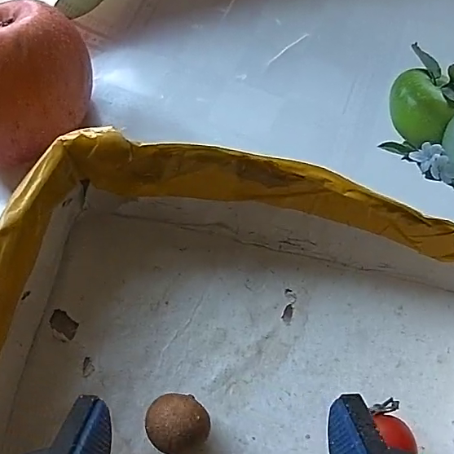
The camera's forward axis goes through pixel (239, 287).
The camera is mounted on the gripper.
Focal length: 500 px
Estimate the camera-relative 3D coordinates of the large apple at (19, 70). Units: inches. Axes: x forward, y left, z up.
(6.8, 3.0, 3.1)

